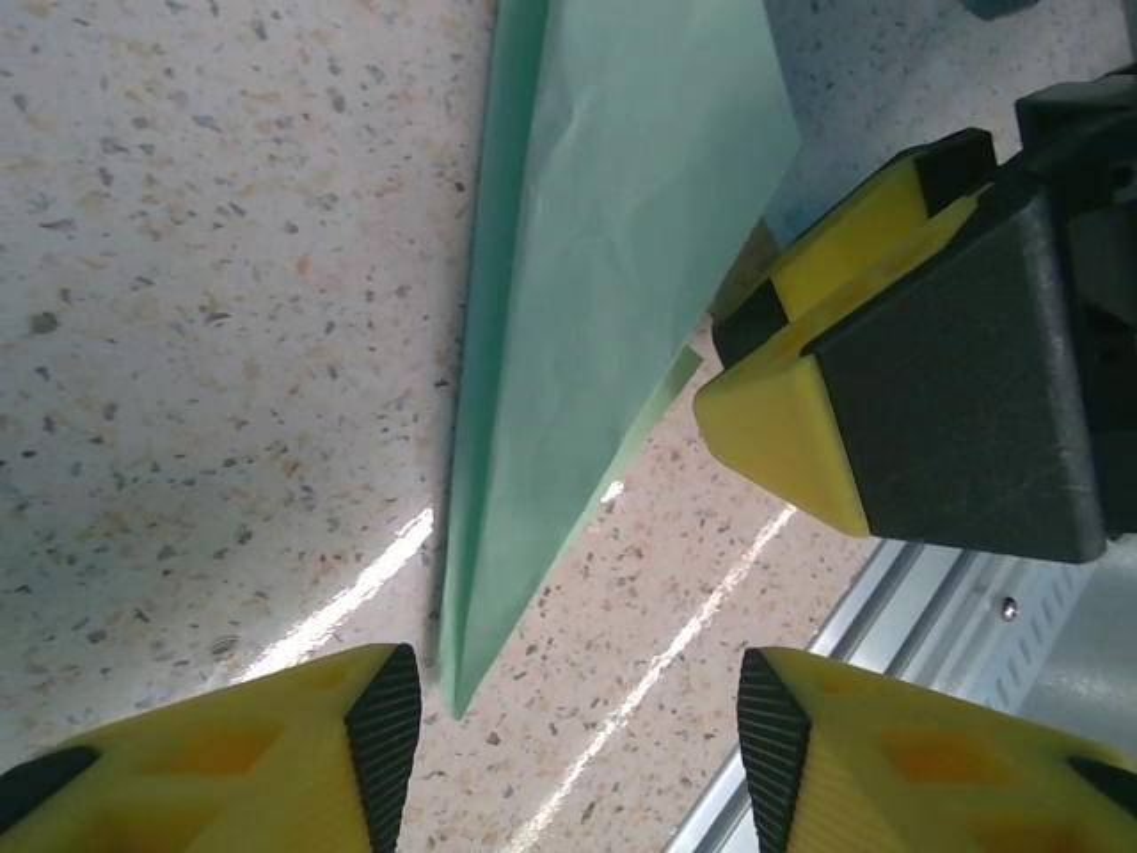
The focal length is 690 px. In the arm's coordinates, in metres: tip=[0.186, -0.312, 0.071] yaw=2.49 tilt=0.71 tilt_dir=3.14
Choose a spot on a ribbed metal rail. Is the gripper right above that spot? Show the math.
Ribbed metal rail: at (960, 622)
Spot straight below the gripper: (412, 574)
Offset right in the image ≈ 0.218 m
Offset up in the image ≈ -0.054 m
Image right, in the arm's axes = (cos(yaw), sin(yaw)) = (cos(2.49), sin(2.49)) = (-0.795, 0.606)
Image up, in the arm's axes = (-sin(yaw), cos(yaw)) = (-0.606, -0.795)
Move = offset right × image right + offset up × image up = 0.218 × (-0.795, 0.606) + (-0.054) × (-0.606, -0.795) = (-0.141, 0.175) m
Goal = tip + move = (0.186, -0.312) + (-0.141, 0.175) = (0.045, -0.137) m
Length of the move = √((-0.141)² + 0.175²) = 0.225 m
Lined up (within 0.02 m)? 0.225 ≥ 0.02, so no
